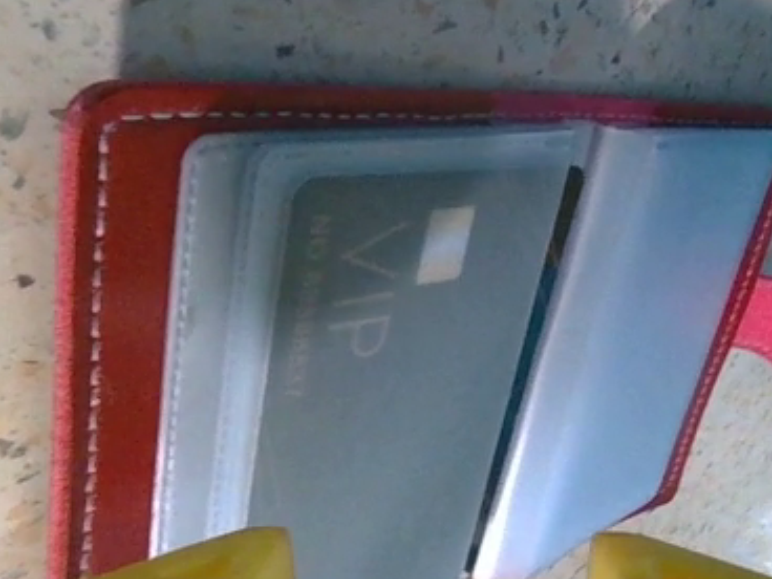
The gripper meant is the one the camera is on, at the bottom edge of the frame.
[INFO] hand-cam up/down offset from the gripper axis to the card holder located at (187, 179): 4 centimetres up.
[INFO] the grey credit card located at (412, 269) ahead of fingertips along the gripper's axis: 3 centimetres.
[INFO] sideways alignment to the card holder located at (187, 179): 3 centimetres left.
